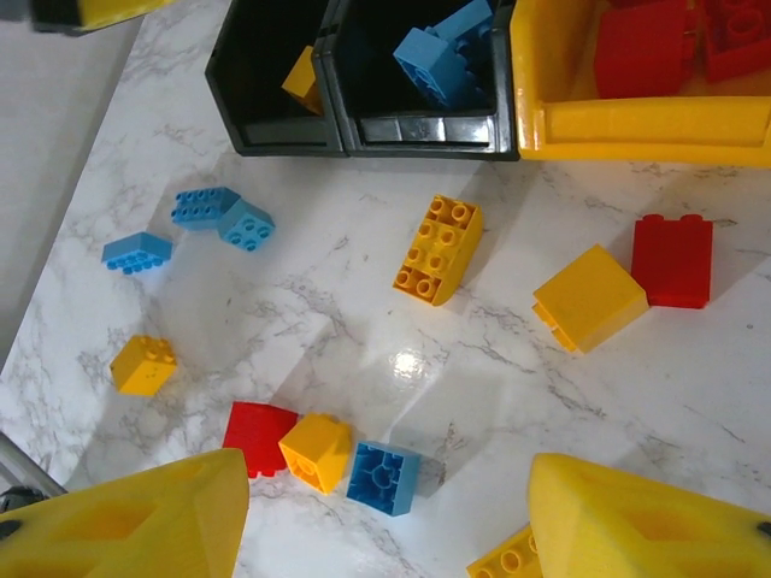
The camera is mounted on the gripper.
**Using column numbers that increase to the right, is the column of the yellow brick @ (x=142, y=366) the smaller number compared with the yellow block @ (x=593, y=298)?**
yes

**If the robot collected items in top-down order as shown in the photo, which of the blue brick @ (x=383, y=476) or the yellow block @ (x=593, y=298) would be collected earlier?**
the yellow block

**When the blue brick @ (x=383, y=476) and the yellow block @ (x=593, y=298) are slid together sideways, which edge of the yellow block @ (x=593, y=298) makes contact, right or left?**
left

**Would moving the gripper rightward in the image take it from the blue brick @ (x=383, y=476) toward the yellow brick @ (x=142, y=366)?**
no

